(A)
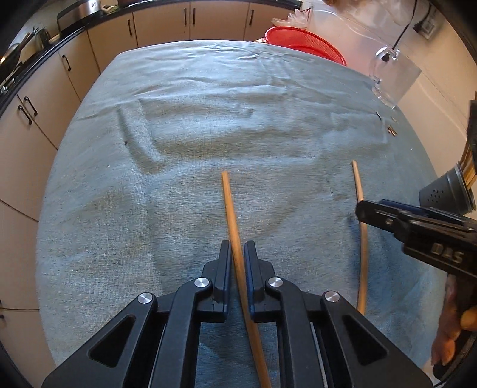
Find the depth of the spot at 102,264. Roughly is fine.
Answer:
4 inches
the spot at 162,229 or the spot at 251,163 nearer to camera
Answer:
the spot at 162,229
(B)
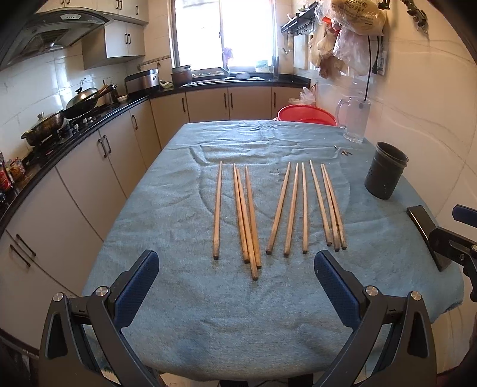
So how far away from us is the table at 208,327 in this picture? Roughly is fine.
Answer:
6 inches
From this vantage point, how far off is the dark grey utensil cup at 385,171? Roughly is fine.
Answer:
11 inches
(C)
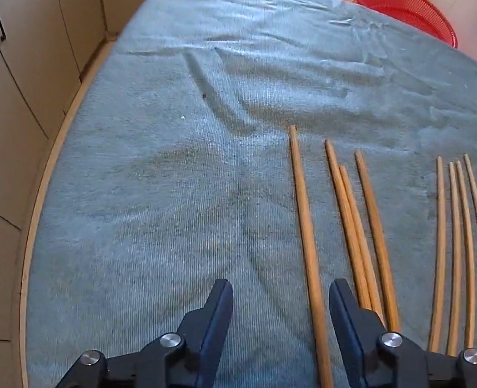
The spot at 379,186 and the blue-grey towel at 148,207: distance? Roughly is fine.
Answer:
7 inches
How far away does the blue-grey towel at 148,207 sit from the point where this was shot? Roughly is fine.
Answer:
7 inches
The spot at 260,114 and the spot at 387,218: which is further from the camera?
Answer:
the spot at 260,114
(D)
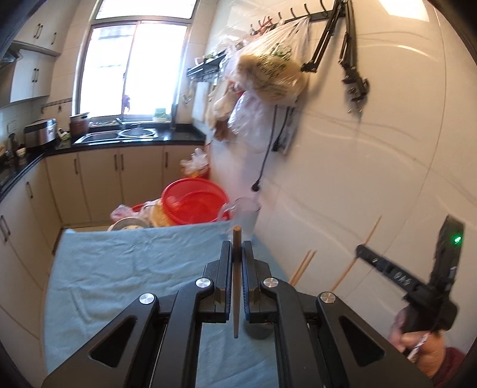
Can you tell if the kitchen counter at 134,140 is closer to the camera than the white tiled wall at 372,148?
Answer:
no
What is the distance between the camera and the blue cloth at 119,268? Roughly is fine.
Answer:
16 inches
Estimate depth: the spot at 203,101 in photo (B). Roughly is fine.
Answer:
55 inches
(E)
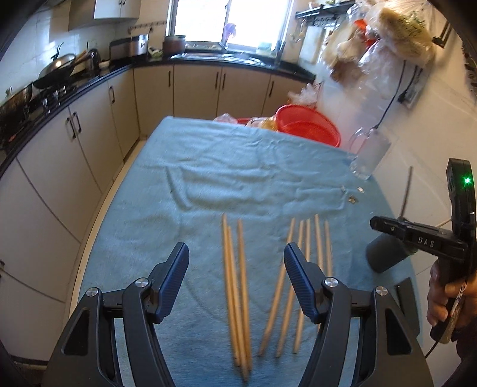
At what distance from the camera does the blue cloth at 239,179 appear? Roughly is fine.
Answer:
15 inches
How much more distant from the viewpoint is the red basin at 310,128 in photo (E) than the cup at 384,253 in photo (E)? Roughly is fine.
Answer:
25 inches
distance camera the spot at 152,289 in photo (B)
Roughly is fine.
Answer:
8 inches
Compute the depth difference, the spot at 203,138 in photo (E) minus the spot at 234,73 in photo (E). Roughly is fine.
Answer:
-27 inches
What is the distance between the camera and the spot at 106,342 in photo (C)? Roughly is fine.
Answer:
5 inches
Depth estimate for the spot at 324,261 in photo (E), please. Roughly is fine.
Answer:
11 inches
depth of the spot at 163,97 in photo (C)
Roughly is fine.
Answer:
9 inches
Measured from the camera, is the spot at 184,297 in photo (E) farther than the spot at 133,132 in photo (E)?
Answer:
no
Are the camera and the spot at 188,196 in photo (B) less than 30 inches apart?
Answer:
yes
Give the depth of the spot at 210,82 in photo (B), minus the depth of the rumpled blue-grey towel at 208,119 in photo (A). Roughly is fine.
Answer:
46 inches
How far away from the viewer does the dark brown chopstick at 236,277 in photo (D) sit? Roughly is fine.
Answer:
5 inches
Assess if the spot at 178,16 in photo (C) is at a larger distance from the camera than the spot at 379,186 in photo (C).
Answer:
yes
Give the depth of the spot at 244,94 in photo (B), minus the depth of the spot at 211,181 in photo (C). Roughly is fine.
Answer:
46 inches
